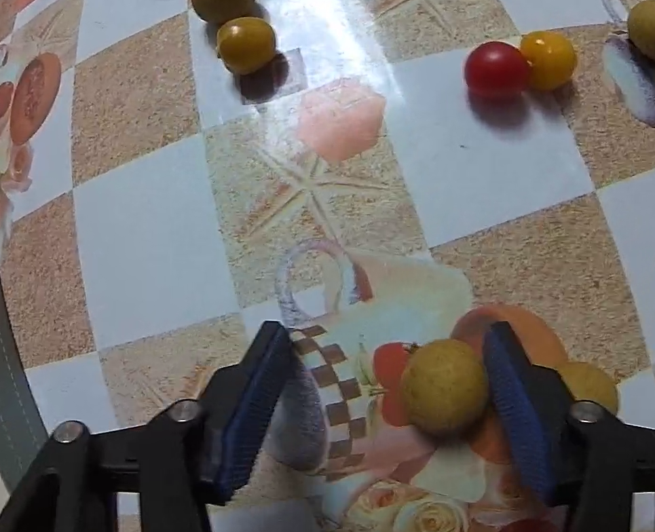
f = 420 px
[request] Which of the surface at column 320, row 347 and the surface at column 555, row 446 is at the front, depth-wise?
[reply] Pretty sure it's the surface at column 555, row 446.
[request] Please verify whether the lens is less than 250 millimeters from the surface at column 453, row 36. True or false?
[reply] true
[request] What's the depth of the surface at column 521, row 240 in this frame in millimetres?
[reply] About 122 millimeters from the camera.
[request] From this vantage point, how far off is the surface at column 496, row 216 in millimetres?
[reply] I'd estimate 124 millimeters.
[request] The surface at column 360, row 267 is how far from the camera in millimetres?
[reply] About 129 millimeters.
